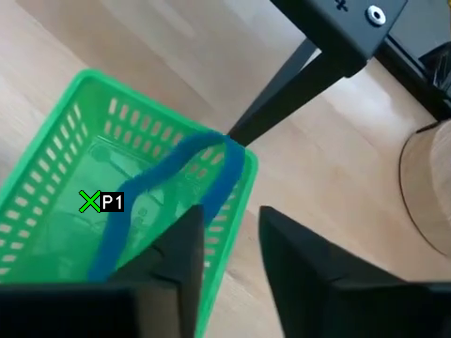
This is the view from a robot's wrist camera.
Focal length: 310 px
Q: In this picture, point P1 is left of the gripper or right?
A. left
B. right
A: A.
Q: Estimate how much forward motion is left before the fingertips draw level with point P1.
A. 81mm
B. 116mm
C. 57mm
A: A.
